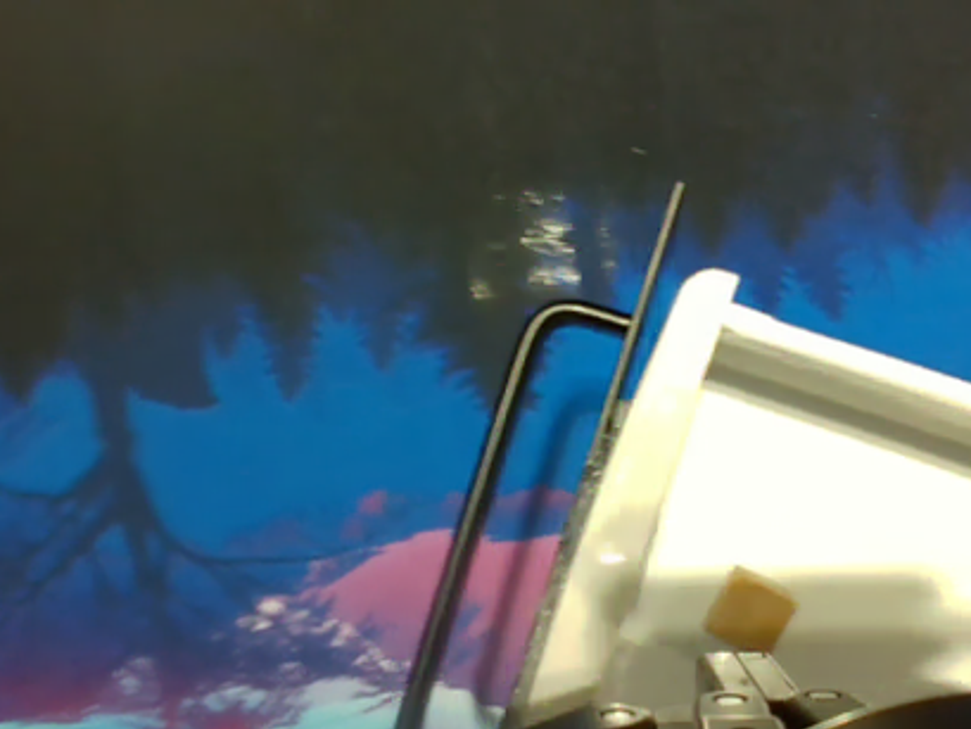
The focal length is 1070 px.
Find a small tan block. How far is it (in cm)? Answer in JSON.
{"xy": [749, 609], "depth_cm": 31.1}
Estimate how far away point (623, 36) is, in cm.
42.1
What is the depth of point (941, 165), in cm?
42.1
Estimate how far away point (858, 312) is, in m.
0.424
